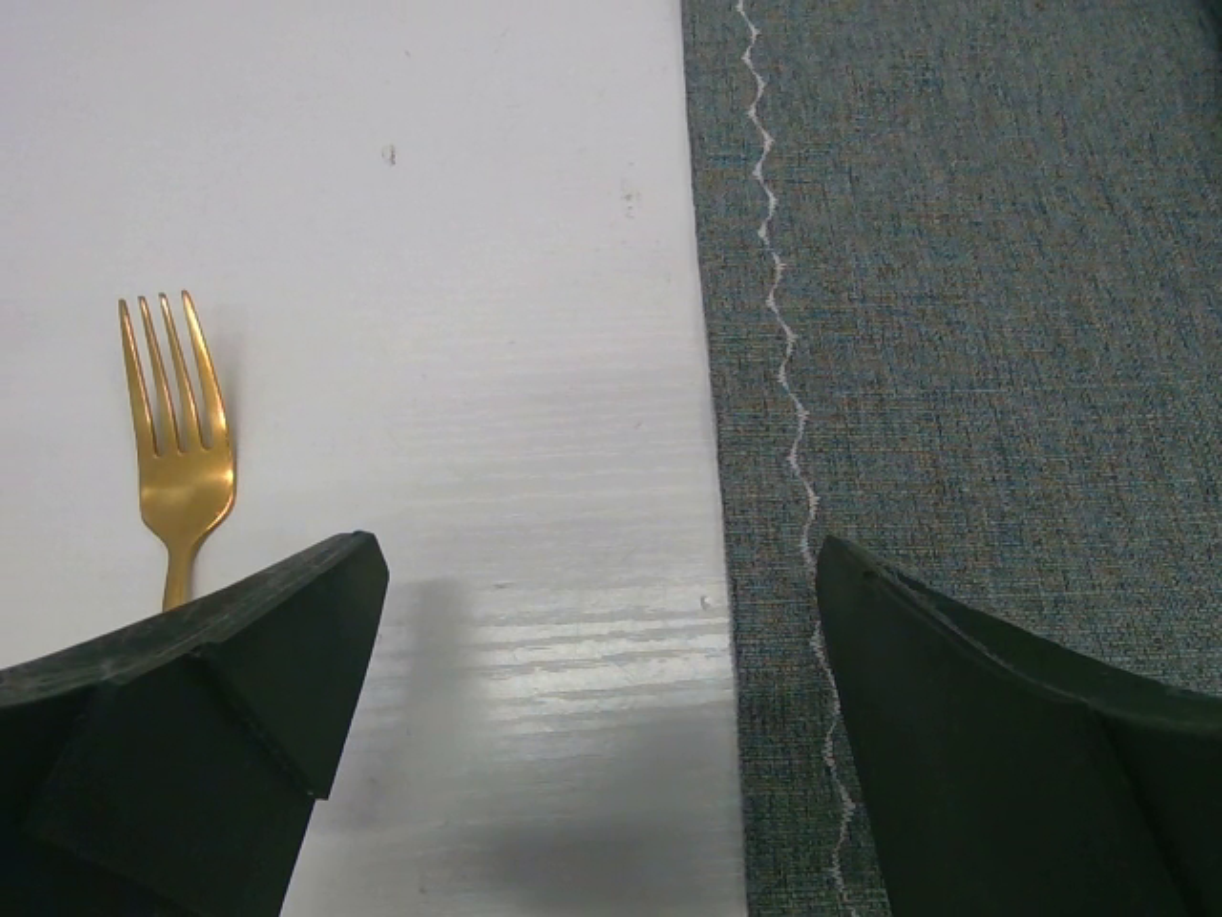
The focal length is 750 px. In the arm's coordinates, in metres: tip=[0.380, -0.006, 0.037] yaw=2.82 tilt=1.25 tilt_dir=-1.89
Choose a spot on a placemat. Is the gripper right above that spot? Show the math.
Placemat: pixel (961, 195)
Spot straight below the gripper: (605, 581)
Error right in the image ~ 0.102 m
Error up in the image ~ 0.112 m
Image right, in the arm's axes = (cos(yaw), sin(yaw)) = (cos(2.82), sin(2.82)) = (-0.949, 0.316)
Image up, in the arm's axes = (-sin(yaw), cos(yaw)) = (-0.316, -0.949)
Move = error right * image right + error up * image up = 0.102 * (-0.949, 0.316) + 0.112 * (-0.316, -0.949) = (-0.132, -0.074) m
Goal = tip + move = (0.380, -0.006) + (-0.132, -0.074) = (0.248, -0.080) m
Distance to move = sqrt((-0.132)**2 + (-0.074)**2) = 0.151 m
Lined up (within 0.02 m)? 0.151 >= 0.02, so no
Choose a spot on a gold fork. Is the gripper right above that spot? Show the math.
Gold fork: pixel (184, 459)
Spot straight below the gripper: (605, 581)
Error right in the image ~ -0.107 m
Error up in the image ~ 0.030 m
Image right, in the arm's axes = (cos(yaw), sin(yaw)) = (cos(2.82), sin(2.82)) = (-0.949, 0.316)
Image up, in the arm's axes = (-sin(yaw), cos(yaw)) = (-0.316, -0.949)
Move = error right * image right + error up * image up = -0.107 * (-0.949, 0.316) + 0.030 * (-0.316, -0.949) = (0.092, -0.062) m
Goal = tip + move = (0.380, -0.006) + (0.092, -0.062) = (0.472, -0.068) m
Distance to move = sqrt(0.092**2 + (-0.062)**2) = 0.111 m
Lined up (within 0.02 m)? 0.111 >= 0.02, so no
